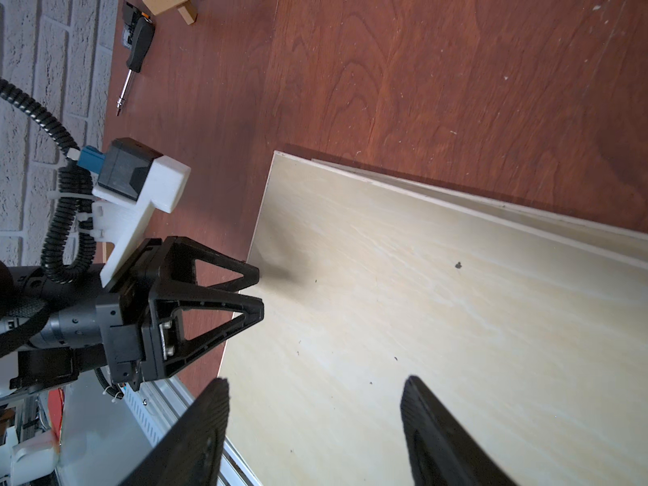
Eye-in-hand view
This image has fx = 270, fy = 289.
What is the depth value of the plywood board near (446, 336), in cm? 19.0 cm
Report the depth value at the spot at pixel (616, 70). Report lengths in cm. 14.6 cm
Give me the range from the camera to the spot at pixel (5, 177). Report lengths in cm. 54.7 cm
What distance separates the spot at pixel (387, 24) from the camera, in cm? 21.6 cm
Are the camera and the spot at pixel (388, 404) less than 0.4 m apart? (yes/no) yes
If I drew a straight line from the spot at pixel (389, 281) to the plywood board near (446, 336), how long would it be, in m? 0.052 m
